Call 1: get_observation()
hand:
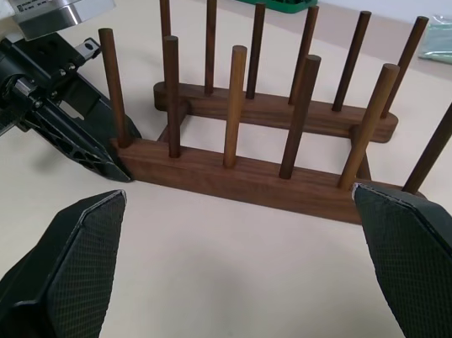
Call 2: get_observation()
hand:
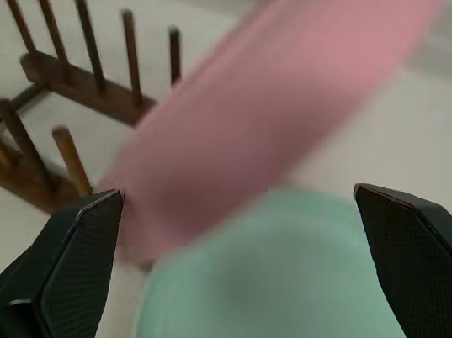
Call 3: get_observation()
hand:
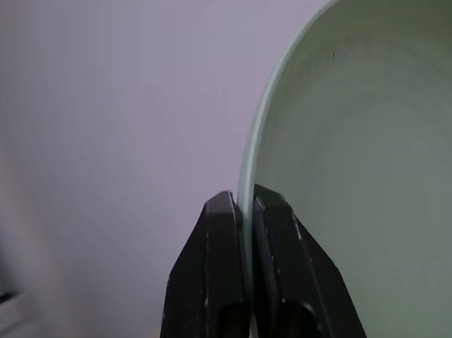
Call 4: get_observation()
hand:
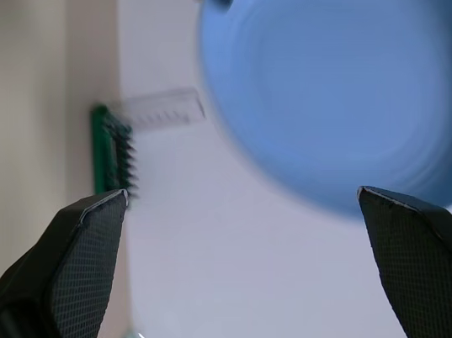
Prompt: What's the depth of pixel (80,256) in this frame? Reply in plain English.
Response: It's roughly 66 millimetres from the lens.

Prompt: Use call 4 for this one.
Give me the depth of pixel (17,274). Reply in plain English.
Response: It's roughly 58 millimetres from the lens.

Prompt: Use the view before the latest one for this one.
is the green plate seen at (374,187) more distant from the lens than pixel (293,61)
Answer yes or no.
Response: Yes.

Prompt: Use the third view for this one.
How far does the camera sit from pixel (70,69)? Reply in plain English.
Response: Approximately 815 millimetres.

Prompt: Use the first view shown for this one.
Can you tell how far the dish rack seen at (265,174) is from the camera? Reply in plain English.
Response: 214 millimetres or so.

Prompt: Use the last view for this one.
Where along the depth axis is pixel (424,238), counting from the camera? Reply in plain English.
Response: Roughly 73 millimetres.

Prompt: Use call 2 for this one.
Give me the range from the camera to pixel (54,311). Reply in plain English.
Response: That's 58 millimetres.

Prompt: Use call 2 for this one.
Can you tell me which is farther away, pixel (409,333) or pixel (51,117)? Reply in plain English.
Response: Looks like pixel (51,117).

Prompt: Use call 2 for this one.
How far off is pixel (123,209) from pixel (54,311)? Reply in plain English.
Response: Just about 45 millimetres.

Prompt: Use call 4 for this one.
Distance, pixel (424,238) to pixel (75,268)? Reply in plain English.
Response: About 73 millimetres.

